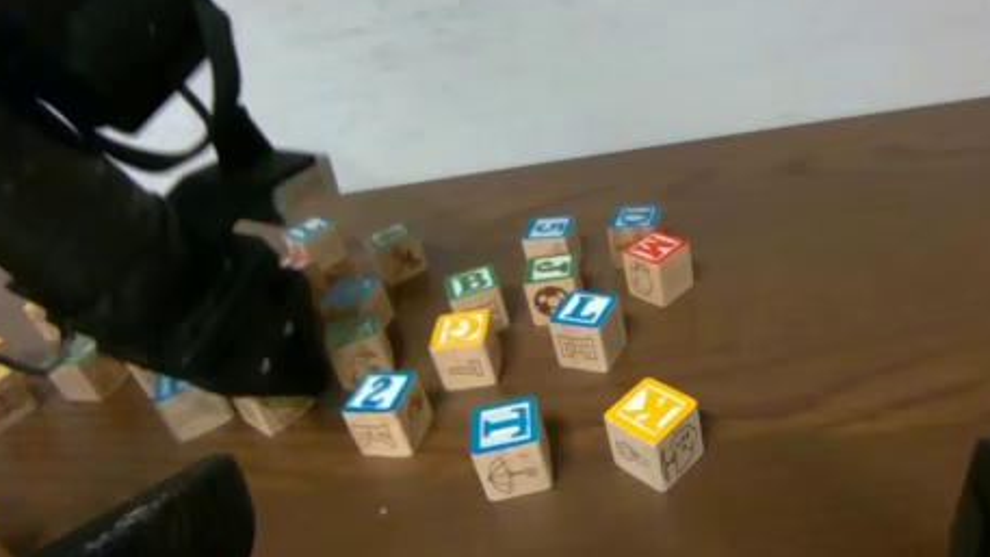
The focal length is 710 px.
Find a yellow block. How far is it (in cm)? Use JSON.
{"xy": [653, 406], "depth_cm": 30.1}
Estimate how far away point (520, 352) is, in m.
0.398
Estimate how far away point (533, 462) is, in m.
0.301
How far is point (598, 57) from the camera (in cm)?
57.8
